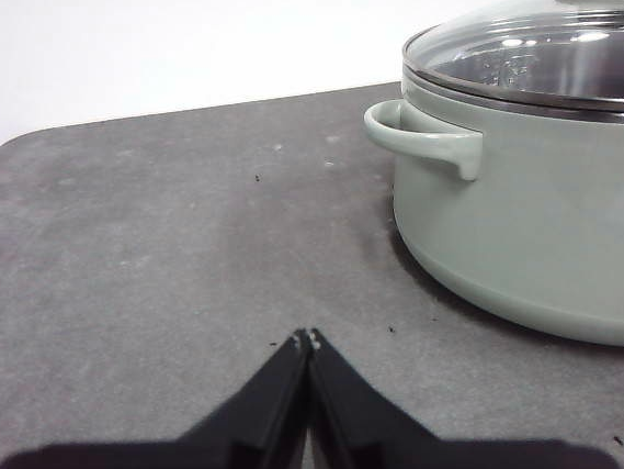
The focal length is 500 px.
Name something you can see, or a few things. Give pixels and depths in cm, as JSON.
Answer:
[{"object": "steamer", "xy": [540, 211], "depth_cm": 23.5}]

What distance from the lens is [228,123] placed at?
67.8 centimetres

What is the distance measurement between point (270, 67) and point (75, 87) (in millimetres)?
286

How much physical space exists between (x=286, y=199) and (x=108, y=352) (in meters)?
0.217

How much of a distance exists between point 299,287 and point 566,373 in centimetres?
17.1

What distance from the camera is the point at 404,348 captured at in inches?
11.50

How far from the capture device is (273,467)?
0.081 meters

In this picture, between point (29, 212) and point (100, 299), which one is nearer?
point (100, 299)

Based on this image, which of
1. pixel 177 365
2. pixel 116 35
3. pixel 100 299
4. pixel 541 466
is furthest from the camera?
pixel 116 35

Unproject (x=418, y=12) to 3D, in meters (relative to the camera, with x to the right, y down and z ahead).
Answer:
(0.157, -0.327, 0.747)

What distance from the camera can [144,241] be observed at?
42.8 centimetres

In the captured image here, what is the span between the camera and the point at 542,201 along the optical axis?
232 mm

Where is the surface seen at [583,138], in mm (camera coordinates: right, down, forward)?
(113, -40, 211)

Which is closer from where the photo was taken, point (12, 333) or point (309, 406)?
point (309, 406)

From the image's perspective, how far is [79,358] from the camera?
0.310 m

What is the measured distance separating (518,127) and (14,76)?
0.721 metres

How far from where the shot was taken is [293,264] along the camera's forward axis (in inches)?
14.83

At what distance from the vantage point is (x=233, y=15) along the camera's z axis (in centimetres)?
71.5
